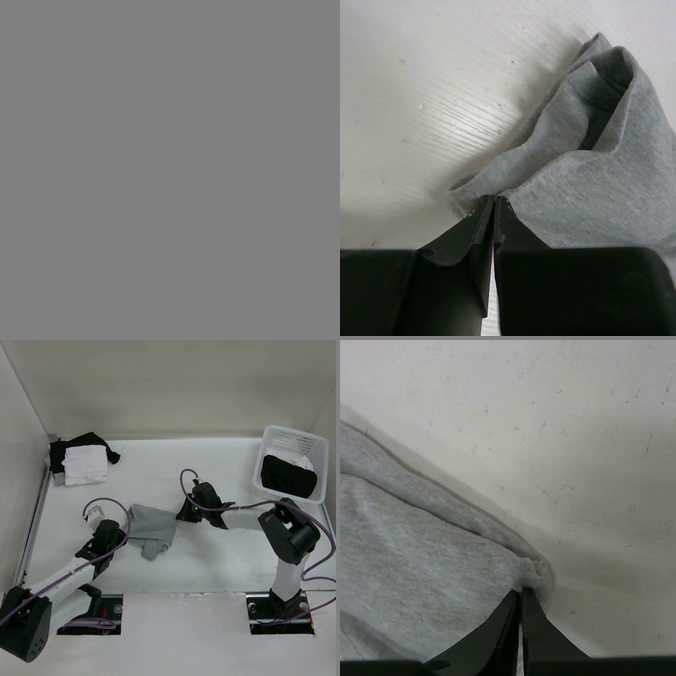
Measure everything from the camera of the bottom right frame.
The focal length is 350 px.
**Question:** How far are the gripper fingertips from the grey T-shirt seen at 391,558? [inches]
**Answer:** approximately 3.1 in

